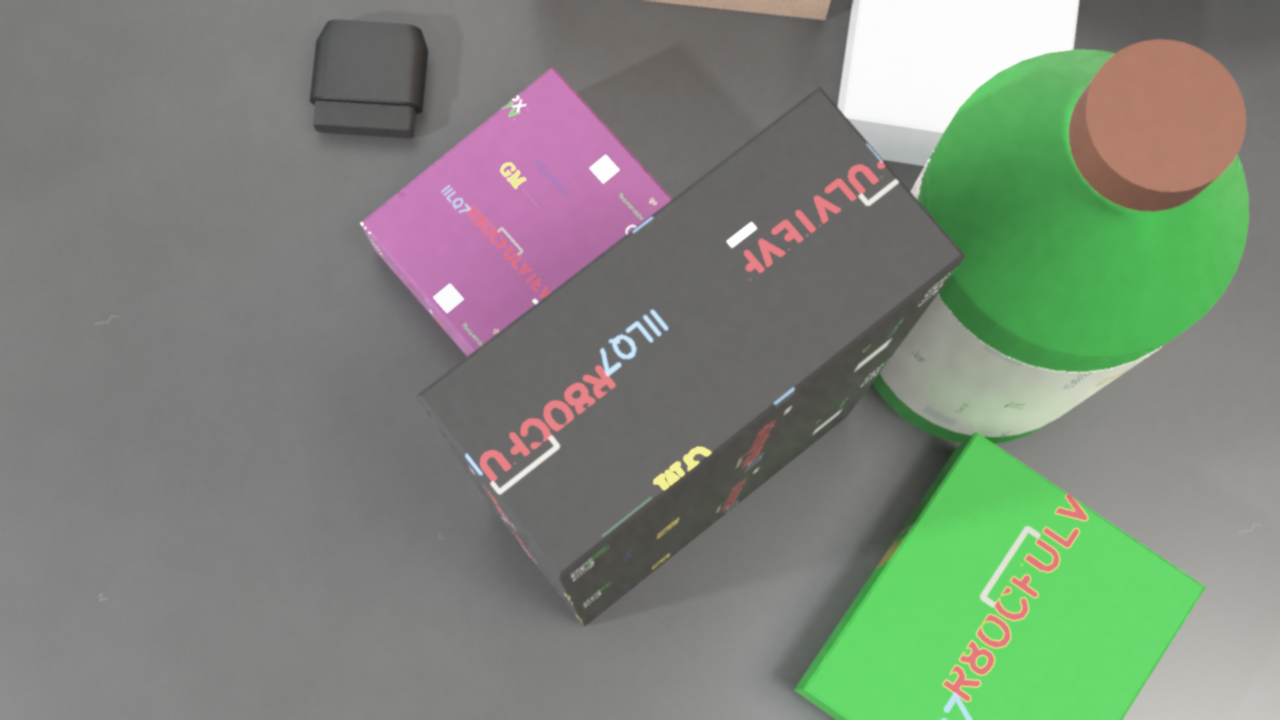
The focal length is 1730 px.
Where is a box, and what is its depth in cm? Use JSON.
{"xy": [1002, 607], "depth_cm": 45.5}
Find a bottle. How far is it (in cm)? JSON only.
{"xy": [1072, 233], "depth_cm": 34.7}
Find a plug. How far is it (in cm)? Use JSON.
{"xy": [368, 78], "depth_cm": 50.1}
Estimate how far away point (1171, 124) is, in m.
0.322
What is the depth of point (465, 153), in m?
0.478
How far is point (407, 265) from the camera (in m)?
0.471
